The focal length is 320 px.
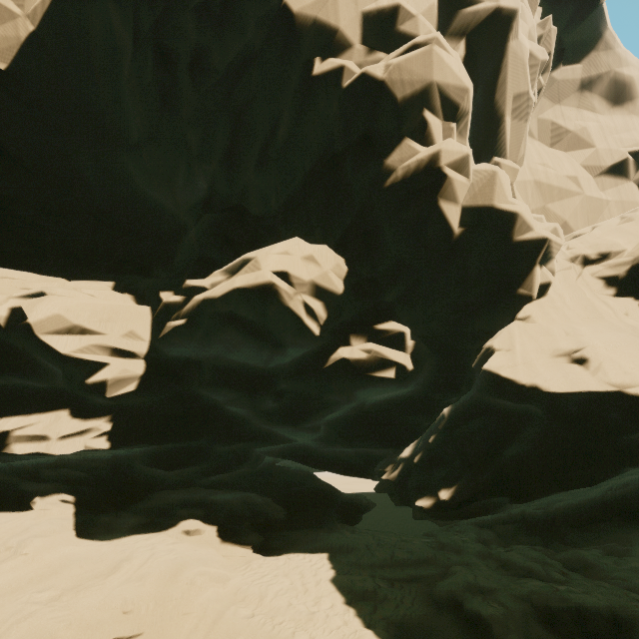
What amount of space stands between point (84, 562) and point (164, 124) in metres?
16.8

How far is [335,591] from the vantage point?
971 centimetres

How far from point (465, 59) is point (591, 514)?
20.3m

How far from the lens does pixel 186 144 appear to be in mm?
14508

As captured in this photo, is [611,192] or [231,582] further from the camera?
[611,192]

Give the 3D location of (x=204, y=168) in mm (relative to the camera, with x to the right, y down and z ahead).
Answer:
(-5344, -7009, 14805)

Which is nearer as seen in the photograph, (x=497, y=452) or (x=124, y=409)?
(x=497, y=452)

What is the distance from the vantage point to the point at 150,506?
12828 mm

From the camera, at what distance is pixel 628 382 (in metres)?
6.71

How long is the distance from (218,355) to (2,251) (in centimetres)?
1021

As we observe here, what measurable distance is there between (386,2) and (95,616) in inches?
833

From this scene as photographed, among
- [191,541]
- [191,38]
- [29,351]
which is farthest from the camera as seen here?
[191,38]

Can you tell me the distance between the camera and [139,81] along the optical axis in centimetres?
1465

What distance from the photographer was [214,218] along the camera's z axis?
13.3 metres

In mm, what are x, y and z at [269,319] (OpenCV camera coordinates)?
(-1703, -17, 10789)

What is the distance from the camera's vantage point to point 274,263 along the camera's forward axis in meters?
10.0

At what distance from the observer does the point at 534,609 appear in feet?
27.3

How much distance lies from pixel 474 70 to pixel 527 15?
619 centimetres

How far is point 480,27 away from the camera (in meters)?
12.8

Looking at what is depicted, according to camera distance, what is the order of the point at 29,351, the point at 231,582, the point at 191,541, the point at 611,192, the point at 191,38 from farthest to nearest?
the point at 611,192 > the point at 191,38 > the point at 191,541 > the point at 29,351 > the point at 231,582

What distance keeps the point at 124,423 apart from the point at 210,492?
16.0 feet

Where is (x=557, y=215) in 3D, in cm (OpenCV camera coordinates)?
(1364, -598, 1830)

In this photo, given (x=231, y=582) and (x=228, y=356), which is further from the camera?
(x=228, y=356)
